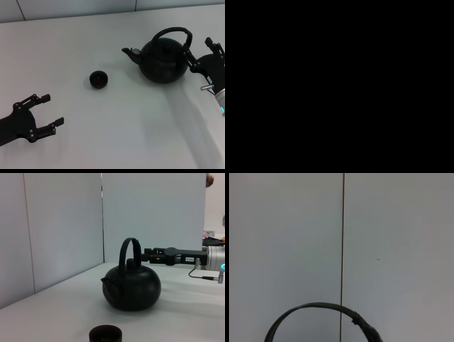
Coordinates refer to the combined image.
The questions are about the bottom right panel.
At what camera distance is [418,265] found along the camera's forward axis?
0.472 metres

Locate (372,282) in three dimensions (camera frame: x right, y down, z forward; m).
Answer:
(0.064, 0.051, 0.477)

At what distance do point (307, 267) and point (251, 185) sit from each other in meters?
0.214

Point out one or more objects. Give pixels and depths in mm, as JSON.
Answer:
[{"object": "wall panels", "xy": [342, 234], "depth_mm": 487}]

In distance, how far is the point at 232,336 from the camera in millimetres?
501

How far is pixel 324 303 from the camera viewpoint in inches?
19.05

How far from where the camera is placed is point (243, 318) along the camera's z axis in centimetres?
50.0

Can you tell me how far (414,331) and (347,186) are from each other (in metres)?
0.324

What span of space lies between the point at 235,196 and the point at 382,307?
38.9cm

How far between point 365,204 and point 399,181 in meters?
0.082

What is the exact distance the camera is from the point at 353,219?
0.484m

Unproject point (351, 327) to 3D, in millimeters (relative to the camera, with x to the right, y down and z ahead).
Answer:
(21, 141, 477)

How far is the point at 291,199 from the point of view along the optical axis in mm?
497

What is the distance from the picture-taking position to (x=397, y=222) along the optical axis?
47.8 cm

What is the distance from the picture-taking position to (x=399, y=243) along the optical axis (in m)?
0.476
